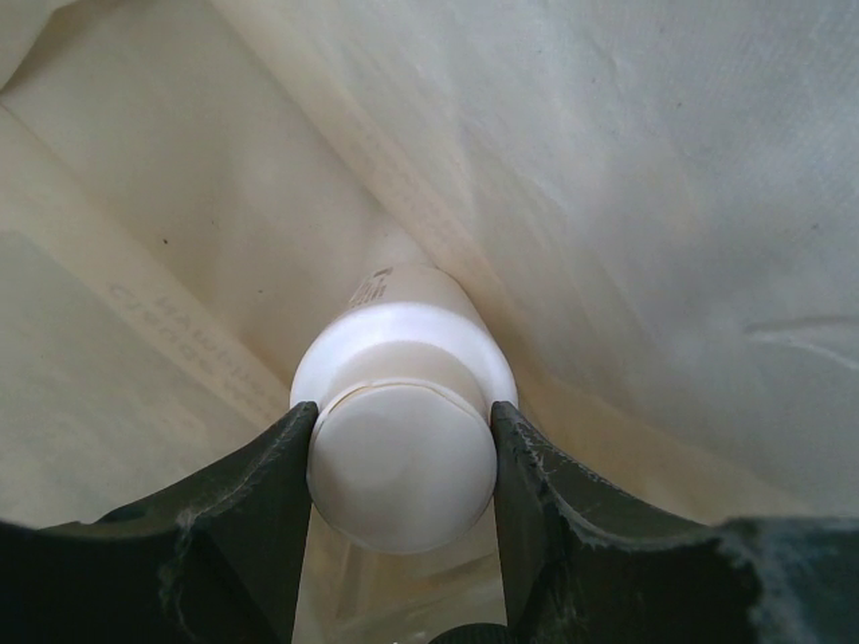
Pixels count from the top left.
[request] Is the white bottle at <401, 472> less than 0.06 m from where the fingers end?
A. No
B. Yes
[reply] B.
